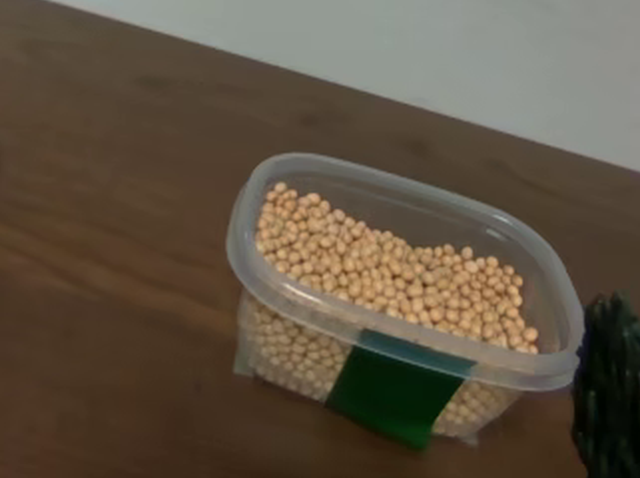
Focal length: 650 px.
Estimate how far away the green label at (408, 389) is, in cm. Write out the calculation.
Physical span ≈ 4.6 cm
Edge pixels: (346, 359), (443, 406)
Apparent span = √((443 − 346)² + (406 − 359)²) = 108 px
Depth = focal length × physical span ÷ apparent span = 650 × 4.6 ÷ 108 = 27.7 cm
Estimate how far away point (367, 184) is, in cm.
34.1
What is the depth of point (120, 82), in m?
0.52
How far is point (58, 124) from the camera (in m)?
0.45
